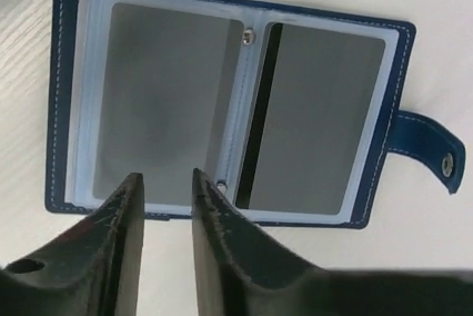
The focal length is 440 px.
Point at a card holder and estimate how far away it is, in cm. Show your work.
Location: (273, 97)
Endpoints: (50, 94), (428, 118)
Size in the image = √((428 - 50)² + (118 - 94)²) = 379 px
Actual size ≈ 17.4 cm
Depth = focal length × actual size / size in the image = 440 × 17.4 / 379 = 20.2 cm
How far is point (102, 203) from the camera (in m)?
0.111
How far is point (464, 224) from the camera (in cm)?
23.4
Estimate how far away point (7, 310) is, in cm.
4.4
